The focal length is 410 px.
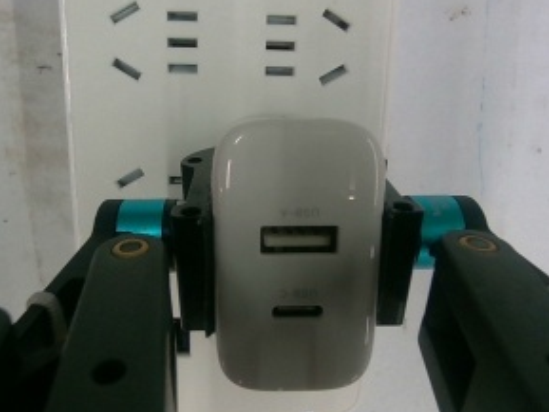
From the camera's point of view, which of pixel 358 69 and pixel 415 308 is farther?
pixel 415 308

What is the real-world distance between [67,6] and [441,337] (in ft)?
0.37

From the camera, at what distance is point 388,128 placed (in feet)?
0.48

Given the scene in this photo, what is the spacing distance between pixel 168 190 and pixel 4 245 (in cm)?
7.2

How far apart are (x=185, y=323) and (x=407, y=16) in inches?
4.69

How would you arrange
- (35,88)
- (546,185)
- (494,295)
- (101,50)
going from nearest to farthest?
(494,295), (101,50), (35,88), (546,185)

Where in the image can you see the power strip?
(225,71)

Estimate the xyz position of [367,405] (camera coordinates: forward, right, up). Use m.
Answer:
(0.169, 0.037, -0.081)

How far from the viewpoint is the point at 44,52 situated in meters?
0.13

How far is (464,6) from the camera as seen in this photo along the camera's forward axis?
14.0cm

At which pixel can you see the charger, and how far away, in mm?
(299, 253), 82 mm

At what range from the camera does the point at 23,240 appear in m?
0.14

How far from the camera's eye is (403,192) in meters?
0.15

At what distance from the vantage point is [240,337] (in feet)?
0.28

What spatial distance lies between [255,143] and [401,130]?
0.274 feet

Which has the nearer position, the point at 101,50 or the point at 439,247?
the point at 439,247

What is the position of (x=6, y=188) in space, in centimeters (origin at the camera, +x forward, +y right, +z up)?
(13.4, -9.1, 0.6)

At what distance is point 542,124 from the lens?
0.15 meters

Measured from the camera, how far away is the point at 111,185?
0.360 feet
